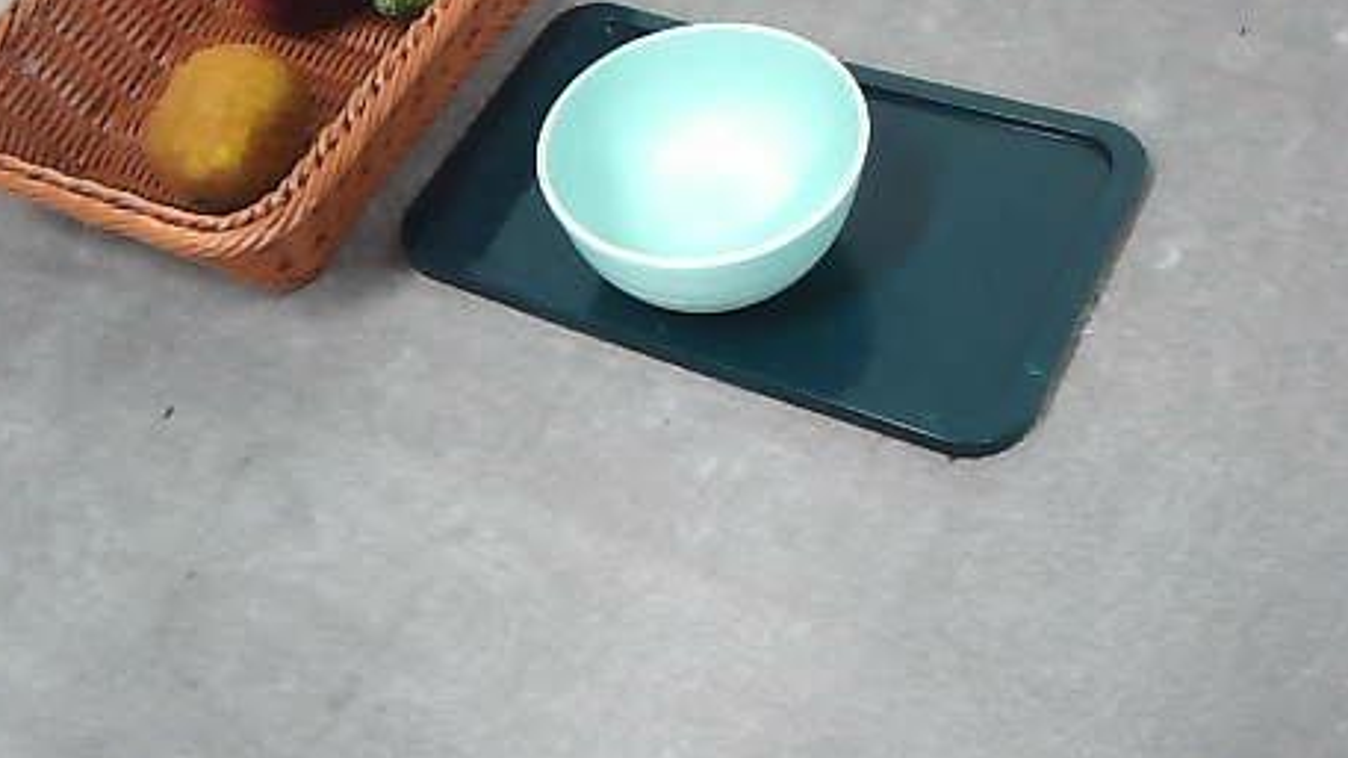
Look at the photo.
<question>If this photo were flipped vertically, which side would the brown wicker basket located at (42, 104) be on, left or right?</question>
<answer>Left</answer>
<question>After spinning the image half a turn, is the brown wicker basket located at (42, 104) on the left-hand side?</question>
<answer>No</answer>
